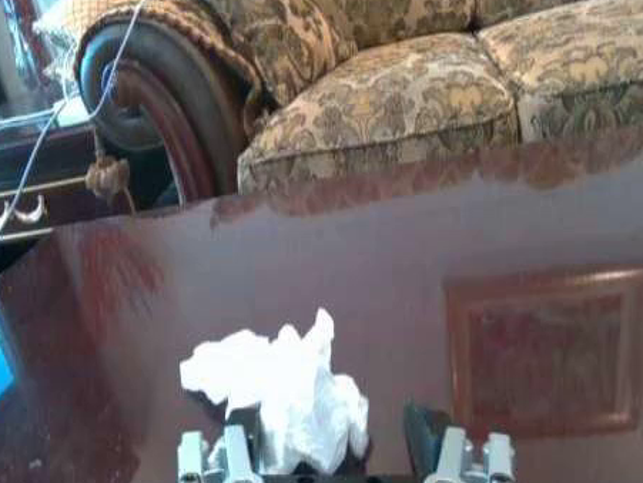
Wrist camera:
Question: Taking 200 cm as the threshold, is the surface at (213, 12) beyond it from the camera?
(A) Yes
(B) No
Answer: (B)

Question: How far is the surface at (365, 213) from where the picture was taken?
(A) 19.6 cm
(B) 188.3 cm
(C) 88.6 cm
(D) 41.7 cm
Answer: (D)

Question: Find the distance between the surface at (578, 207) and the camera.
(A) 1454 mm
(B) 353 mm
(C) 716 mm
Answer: (B)

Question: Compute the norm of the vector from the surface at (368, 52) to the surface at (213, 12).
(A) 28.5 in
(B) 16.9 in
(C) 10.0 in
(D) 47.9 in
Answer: (B)

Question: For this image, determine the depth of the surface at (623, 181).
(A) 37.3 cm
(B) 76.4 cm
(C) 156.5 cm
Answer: (A)

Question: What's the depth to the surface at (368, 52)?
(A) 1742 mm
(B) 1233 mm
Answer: (B)

